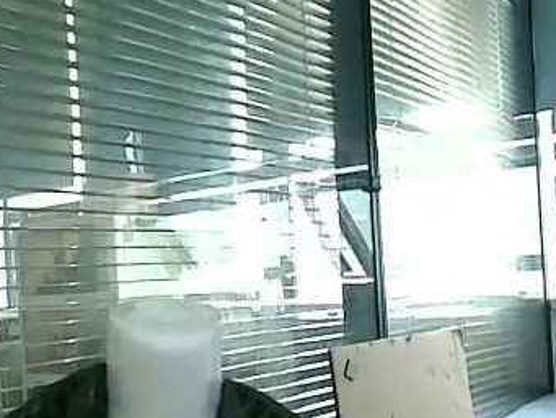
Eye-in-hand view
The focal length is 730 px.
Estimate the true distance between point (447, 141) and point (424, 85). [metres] 0.13 m
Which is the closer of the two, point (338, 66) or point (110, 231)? Point (110, 231)
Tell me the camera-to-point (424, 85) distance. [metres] 1.51 m
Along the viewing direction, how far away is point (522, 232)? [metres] 1.79 m
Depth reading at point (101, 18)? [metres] 0.90 m
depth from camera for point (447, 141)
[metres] 1.56 m
